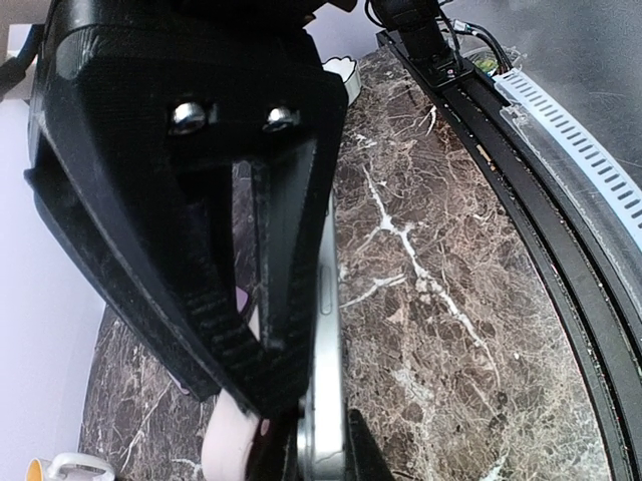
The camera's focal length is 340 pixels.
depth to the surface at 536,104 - 31 cm.
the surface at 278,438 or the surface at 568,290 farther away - The surface at 568,290.
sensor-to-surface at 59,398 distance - 47 cm.
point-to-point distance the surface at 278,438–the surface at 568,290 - 25 cm.
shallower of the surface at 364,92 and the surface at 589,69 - The surface at 589,69.
